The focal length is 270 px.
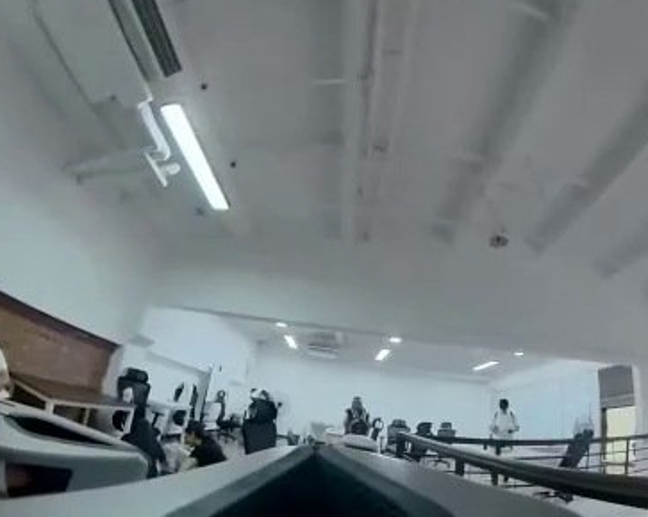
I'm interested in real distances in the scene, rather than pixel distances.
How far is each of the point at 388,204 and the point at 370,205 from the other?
0.29 meters

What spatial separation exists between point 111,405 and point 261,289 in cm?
232.9

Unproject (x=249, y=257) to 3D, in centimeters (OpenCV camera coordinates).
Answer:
(-110.0, -3.1, 391.2)

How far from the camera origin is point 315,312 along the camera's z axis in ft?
11.33

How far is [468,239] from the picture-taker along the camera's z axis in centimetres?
362.7

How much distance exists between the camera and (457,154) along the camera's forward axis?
262.5 cm

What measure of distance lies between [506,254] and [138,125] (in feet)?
16.59

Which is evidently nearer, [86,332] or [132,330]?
[86,332]

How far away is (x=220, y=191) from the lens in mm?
2579

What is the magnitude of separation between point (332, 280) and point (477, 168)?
223.3cm

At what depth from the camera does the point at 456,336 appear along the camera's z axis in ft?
10.50

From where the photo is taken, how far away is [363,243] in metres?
3.90

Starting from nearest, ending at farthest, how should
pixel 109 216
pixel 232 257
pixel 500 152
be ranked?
pixel 500 152 → pixel 109 216 → pixel 232 257

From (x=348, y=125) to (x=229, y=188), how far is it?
156.6cm

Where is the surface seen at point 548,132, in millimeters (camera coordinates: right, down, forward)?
(2158, -1329, 2155)

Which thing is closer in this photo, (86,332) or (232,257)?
(86,332)

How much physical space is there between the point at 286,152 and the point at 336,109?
71.2cm

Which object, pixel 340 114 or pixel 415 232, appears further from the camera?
pixel 415 232

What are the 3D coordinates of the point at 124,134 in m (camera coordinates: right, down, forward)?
(-2.239, -1.511, 2.628)

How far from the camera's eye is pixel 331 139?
2.68 m

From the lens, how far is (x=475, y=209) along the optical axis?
3.04m

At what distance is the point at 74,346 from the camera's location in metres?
2.41

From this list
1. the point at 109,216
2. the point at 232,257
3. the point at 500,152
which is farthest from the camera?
the point at 232,257
